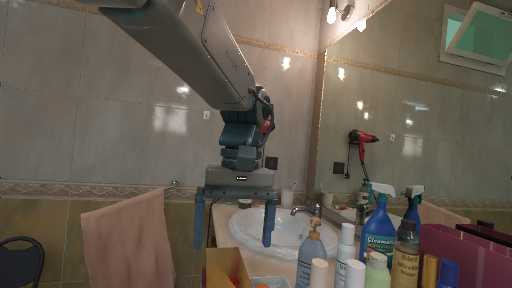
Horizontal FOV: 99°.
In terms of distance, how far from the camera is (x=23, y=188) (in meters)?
1.101

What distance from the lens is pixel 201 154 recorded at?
1.306 m

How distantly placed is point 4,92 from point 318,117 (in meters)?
1.653

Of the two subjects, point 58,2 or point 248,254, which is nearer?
point 248,254

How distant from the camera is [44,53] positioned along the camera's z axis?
111.3cm

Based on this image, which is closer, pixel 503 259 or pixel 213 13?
pixel 213 13

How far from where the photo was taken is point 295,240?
1055 mm

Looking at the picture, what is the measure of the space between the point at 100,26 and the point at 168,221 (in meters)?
1.129

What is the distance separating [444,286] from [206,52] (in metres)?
0.642

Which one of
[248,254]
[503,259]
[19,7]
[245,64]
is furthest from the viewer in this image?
[19,7]

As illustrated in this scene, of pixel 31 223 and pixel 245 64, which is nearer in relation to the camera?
pixel 245 64

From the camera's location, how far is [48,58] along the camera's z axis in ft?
3.666

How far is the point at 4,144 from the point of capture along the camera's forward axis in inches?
42.52

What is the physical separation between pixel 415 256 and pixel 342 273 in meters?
0.197

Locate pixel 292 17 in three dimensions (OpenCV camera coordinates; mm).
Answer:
(239, -827, 1430)

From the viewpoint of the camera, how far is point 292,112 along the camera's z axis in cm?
144.0

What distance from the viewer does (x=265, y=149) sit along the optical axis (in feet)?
4.592

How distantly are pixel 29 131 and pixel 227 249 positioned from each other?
1.274 meters

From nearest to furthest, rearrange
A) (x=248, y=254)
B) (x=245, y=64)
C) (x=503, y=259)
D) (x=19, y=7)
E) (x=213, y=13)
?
1. (x=213, y=13)
2. (x=245, y=64)
3. (x=503, y=259)
4. (x=248, y=254)
5. (x=19, y=7)

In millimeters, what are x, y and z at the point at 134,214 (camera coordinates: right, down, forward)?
(-609, 354, 1098)

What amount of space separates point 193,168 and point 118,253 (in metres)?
0.540

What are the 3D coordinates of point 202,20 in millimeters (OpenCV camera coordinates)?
(-45, -105, 185)

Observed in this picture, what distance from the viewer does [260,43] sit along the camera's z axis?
1381 mm
